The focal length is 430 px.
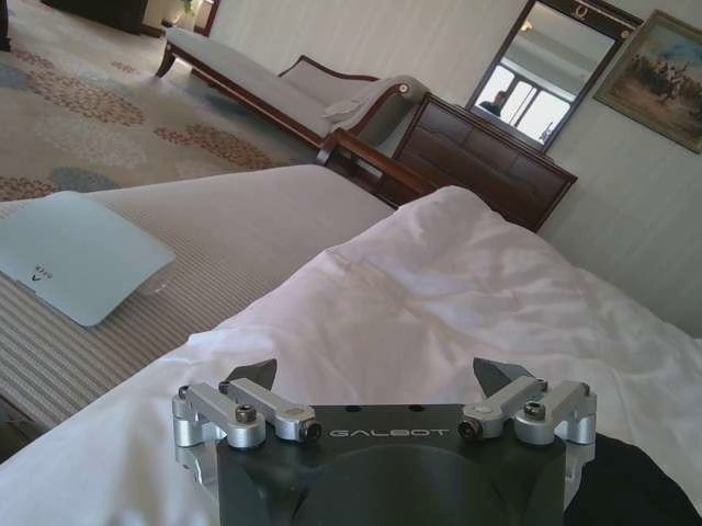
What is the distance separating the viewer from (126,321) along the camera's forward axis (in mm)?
541

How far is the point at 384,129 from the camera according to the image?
10.531ft

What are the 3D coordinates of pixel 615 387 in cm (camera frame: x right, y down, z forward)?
(40.4, 18.4, 66.1)

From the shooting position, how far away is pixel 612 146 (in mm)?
3100

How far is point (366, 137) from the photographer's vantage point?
310.3 centimetres

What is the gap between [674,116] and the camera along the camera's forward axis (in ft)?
9.629

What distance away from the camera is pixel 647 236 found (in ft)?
10.402

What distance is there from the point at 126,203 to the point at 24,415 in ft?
1.578

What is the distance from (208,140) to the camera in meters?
2.632

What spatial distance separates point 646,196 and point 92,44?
4188mm

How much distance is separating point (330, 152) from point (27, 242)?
1.308 m

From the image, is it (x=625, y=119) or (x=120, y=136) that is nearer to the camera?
(x=120, y=136)

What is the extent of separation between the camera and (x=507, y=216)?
117.70 inches

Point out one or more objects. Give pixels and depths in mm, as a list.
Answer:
- shirt [647, 482]: 457 mm
- white sheet [439, 285]: 704 mm

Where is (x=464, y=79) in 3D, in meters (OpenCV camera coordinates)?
(0.847, -1.444, 3.291)

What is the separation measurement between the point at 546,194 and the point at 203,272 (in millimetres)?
2701

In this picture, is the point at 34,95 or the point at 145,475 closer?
the point at 145,475

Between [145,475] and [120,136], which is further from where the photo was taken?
[120,136]
